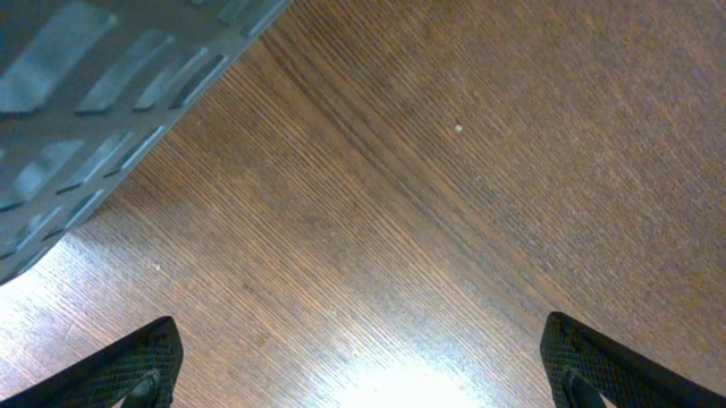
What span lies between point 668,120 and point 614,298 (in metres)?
0.096

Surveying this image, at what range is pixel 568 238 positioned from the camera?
19.3cm

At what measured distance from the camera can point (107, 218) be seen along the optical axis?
0.196 metres

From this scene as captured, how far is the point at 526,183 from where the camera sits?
0.188 metres

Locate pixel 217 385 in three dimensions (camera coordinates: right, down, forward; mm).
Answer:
(-86, 106, 214)

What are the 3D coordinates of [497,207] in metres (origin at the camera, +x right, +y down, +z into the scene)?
(0.069, 0.001, 0.191)

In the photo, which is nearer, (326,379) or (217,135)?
(217,135)

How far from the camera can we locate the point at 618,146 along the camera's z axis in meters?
0.183

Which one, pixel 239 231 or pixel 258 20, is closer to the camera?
pixel 258 20

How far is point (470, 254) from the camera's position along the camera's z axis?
0.196m

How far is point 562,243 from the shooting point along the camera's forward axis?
19.4cm

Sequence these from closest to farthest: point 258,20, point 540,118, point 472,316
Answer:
1. point 258,20
2. point 540,118
3. point 472,316

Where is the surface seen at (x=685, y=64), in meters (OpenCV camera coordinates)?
(0.155, -0.068, 0.175)

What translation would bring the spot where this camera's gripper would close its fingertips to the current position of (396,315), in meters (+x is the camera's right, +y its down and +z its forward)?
(0.019, 0.027, 0.108)

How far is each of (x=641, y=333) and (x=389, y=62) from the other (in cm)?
20.1

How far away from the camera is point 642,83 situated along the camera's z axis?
6.99 inches

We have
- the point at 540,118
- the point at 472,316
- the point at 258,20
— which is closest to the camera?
the point at 258,20

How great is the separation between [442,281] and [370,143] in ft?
0.274

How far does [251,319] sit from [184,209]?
2.77 inches

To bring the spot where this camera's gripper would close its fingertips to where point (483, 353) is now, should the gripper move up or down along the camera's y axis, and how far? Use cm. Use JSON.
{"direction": "down", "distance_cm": 5.0}

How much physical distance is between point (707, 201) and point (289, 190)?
0.215 meters

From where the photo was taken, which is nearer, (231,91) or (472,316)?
(231,91)

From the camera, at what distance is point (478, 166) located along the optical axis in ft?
0.613

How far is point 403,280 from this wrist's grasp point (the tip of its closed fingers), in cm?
10.7

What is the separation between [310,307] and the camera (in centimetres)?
20.3

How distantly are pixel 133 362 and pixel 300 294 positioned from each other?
5.02 inches

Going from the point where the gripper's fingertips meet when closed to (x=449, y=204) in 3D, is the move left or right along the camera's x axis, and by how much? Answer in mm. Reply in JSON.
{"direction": "right", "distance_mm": 45}
